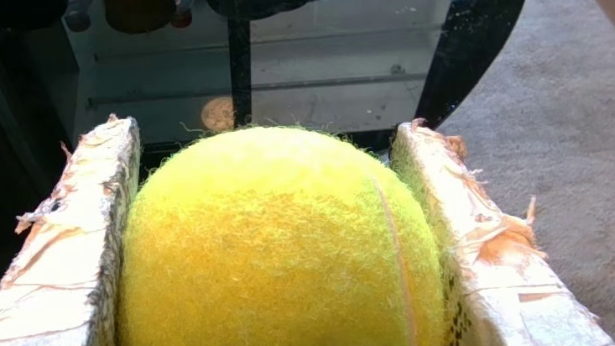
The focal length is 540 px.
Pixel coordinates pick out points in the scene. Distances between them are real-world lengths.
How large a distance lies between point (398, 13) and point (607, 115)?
0.691 meters

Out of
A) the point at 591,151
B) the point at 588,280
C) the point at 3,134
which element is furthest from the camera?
the point at 591,151

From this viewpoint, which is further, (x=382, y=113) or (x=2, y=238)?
(x=382, y=113)

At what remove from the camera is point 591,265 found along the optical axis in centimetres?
83.9

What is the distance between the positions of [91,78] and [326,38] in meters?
0.193

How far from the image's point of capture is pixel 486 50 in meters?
0.447

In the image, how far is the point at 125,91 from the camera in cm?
39.5

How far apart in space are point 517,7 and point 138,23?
0.318 m

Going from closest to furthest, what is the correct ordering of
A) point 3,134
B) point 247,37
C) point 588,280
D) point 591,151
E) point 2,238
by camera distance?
point 2,238
point 3,134
point 247,37
point 588,280
point 591,151

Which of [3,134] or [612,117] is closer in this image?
[3,134]

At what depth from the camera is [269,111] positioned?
39.7 centimetres

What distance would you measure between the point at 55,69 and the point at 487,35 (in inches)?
13.71

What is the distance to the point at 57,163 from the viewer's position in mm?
351

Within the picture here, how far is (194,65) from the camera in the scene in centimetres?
41.7

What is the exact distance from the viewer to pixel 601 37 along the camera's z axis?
112.5 cm

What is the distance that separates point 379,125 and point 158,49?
0.612 ft

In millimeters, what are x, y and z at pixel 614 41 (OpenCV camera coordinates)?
(573, -250, 1120)

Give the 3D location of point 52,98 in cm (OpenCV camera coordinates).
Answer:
(-19.5, -5.7, 38.4)

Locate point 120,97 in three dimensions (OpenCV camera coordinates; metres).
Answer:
(-0.143, -0.057, 0.391)

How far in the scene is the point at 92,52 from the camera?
416 millimetres

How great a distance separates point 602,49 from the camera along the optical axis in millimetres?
1103

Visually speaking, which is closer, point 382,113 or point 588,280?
point 382,113

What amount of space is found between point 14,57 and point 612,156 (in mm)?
916
